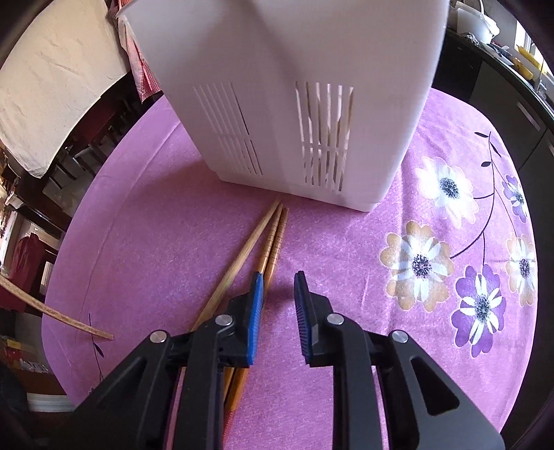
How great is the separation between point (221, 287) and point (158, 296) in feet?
0.189

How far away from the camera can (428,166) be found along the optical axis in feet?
0.507

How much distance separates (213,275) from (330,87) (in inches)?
5.26

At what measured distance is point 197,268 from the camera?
0.148 meters

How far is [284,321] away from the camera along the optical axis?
0.124m

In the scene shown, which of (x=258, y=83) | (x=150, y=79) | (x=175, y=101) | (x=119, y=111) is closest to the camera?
(x=258, y=83)

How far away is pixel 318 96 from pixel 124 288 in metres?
0.201

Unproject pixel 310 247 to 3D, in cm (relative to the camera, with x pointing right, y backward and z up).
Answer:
(2.4, -14.2, -1.3)

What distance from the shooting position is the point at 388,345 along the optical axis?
6.5 centimetres

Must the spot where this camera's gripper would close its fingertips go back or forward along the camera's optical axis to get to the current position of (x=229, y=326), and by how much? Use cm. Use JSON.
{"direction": "back", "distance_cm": 5.2}

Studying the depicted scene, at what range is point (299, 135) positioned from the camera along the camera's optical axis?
99mm

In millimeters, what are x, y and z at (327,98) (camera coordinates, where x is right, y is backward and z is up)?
(21, -73, 53)

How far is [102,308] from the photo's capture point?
0.474 feet

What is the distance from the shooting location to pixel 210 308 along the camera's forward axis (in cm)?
13.2

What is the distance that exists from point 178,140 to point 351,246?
222 mm

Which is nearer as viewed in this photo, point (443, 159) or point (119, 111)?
point (443, 159)

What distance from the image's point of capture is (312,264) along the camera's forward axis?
137mm

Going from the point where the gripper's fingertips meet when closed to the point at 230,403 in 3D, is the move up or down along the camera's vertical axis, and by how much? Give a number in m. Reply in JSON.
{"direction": "down", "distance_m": 0.075}

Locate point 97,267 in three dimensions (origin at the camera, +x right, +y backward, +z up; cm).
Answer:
(-18.8, -16.5, -4.2)

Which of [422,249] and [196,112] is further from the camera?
[422,249]

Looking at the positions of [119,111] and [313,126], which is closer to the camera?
[313,126]

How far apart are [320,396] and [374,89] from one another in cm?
15.9

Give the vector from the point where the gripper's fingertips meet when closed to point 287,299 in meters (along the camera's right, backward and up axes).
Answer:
(0.007, 0.000, -0.008)

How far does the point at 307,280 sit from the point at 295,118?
0.095 meters

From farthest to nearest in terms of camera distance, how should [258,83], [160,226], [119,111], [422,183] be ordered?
[119,111], [160,226], [422,183], [258,83]

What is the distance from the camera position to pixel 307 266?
0.137 meters

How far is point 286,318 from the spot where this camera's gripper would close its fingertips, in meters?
0.021
